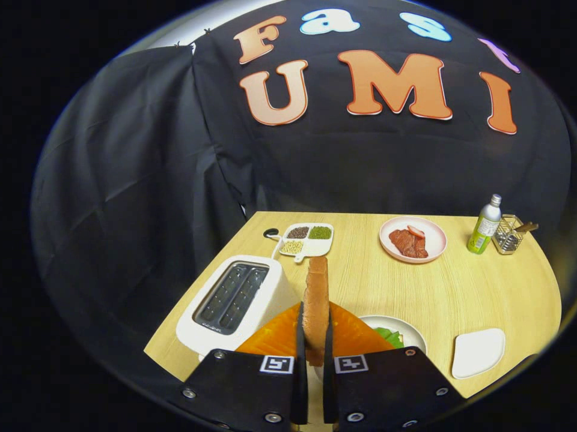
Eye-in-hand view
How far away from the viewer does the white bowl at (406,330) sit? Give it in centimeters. 24.0 centimeters
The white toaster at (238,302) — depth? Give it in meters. 0.245 meters
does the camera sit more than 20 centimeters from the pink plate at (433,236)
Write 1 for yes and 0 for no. 1
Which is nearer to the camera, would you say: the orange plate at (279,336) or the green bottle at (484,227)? The orange plate
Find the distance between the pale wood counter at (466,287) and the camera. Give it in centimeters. 27.8 centimeters
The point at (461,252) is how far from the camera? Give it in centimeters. 37.2 centimeters
